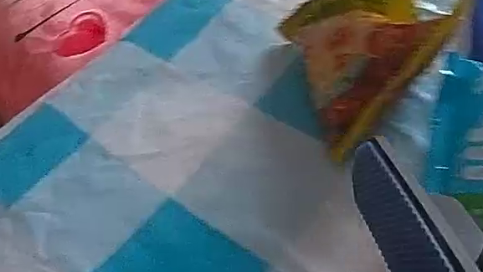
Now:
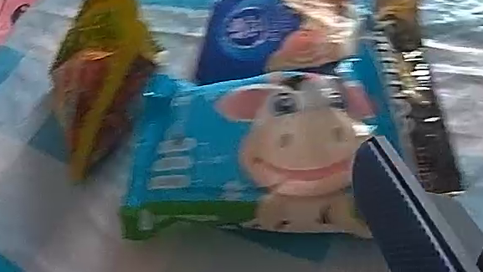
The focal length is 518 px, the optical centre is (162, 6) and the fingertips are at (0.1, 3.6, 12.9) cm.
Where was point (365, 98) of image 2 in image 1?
out of view
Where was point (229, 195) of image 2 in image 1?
out of view
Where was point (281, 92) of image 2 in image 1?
out of view
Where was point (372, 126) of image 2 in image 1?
out of view
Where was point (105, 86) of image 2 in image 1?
[413, 57]
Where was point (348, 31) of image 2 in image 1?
out of view
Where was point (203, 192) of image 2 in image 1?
out of view
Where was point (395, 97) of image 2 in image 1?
out of view
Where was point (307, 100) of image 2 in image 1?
out of view
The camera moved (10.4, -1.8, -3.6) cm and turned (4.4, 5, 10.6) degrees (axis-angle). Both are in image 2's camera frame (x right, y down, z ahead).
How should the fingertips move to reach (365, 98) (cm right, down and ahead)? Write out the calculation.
In image 1: out of view, so can't triangulate
Depth: about 17.1 cm
Right of the camera: about 7.2 cm
Down from the camera: about 3.3 cm
Offset = (right, down, depth) - fingertips = (7.2, 3.3, 17.1) - (0.1, 3.6, 12.9) = (7.1, -0.3, 4.2) cm
Between the fingers? no
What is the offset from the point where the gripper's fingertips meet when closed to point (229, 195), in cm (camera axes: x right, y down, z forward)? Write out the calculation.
In image 1: out of view, so can't triangulate
Depth: about 16.8 cm
Right of the camera: about 2.3 cm
Down from the camera: about 6.5 cm
Offset = (right, down, depth) - fingertips = (2.3, 6.5, 16.8) - (0.1, 3.6, 12.9) = (2.2, 2.9, 3.9) cm
Between the fingers? no
